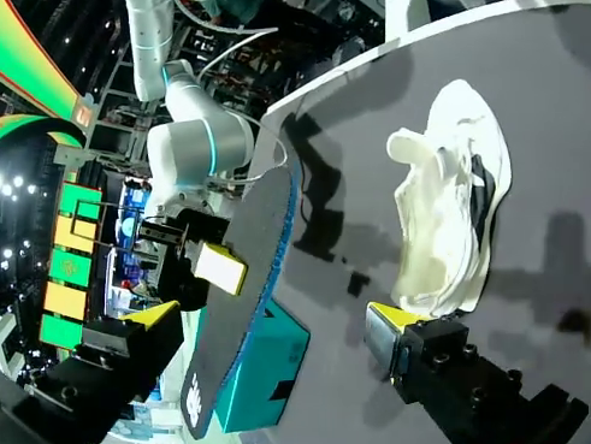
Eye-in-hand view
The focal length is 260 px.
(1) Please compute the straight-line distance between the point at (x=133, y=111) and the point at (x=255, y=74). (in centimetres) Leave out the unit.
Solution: 143.1
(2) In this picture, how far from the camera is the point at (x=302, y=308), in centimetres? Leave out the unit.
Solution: 52.8
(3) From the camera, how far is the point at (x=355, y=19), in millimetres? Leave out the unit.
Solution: 1604
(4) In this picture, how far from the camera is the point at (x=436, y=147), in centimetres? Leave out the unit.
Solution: 16.7
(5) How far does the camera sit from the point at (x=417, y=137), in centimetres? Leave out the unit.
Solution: 17.9
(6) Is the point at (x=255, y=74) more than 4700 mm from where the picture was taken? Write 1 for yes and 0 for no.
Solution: 0
